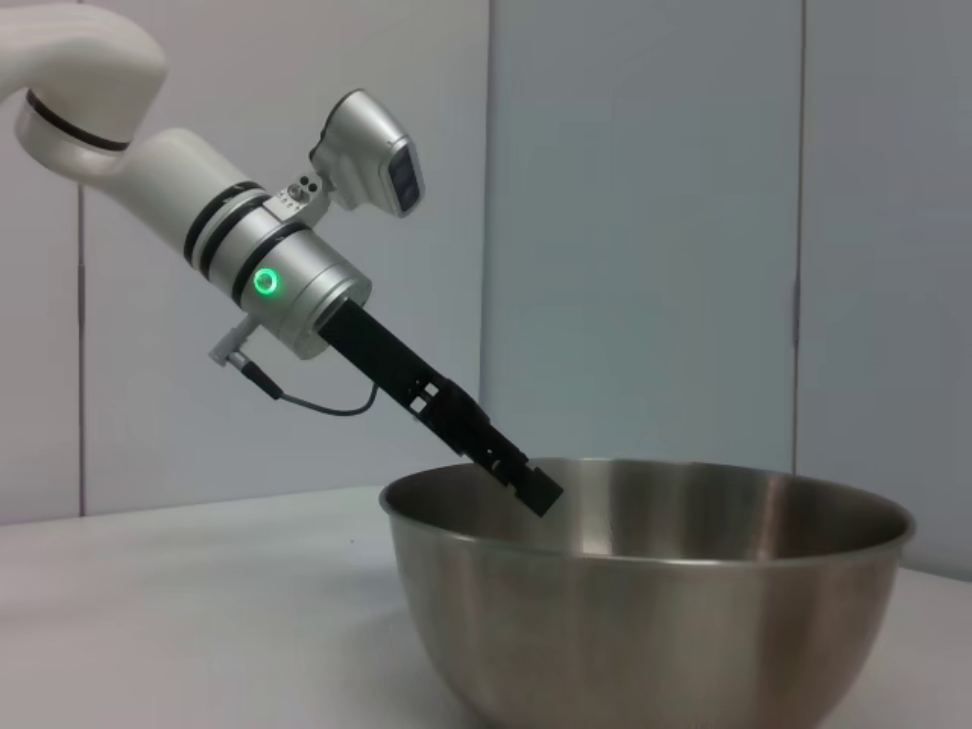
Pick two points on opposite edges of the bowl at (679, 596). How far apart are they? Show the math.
Actual size ≈ 17.6 cm
Opposite edges: (407, 594), (889, 594)
Apparent size = 889 - 407 = 482 px
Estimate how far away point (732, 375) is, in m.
0.766
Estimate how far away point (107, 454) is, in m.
0.778
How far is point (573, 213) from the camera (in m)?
0.907
